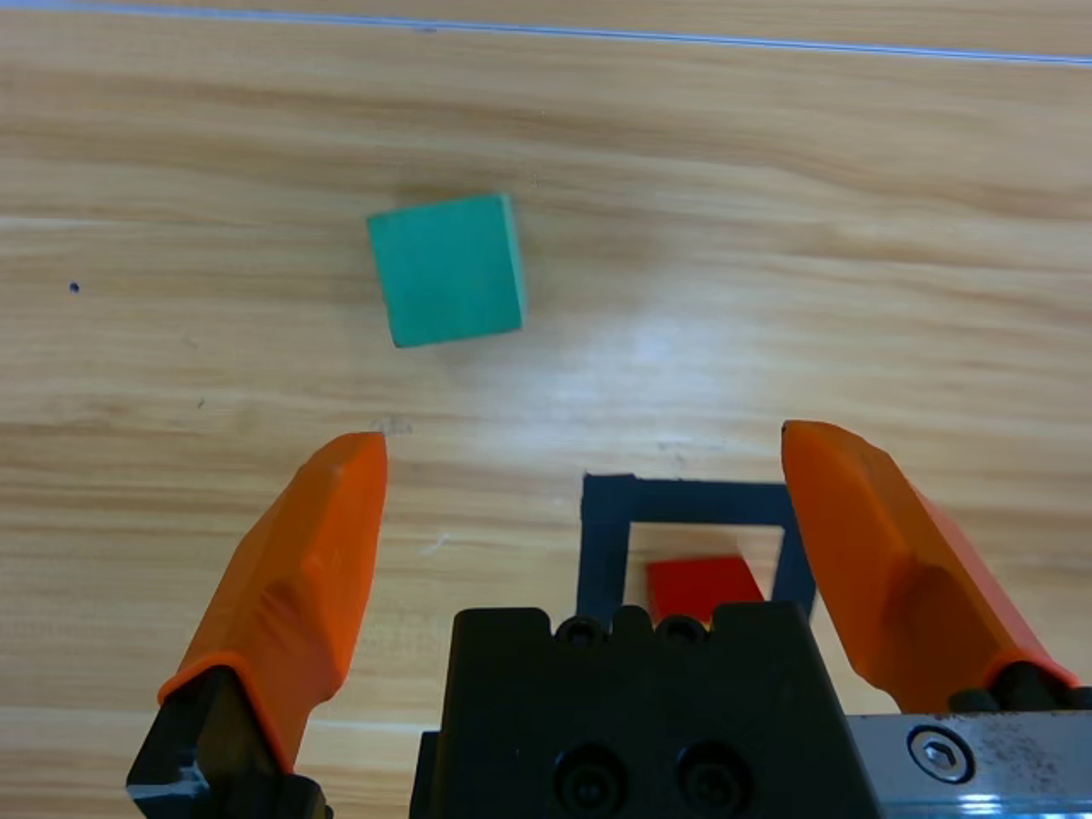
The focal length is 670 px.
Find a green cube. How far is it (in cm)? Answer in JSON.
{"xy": [449, 265], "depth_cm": 19.7}
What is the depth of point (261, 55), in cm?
21.4
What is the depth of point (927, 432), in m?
0.258
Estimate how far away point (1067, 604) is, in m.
0.285
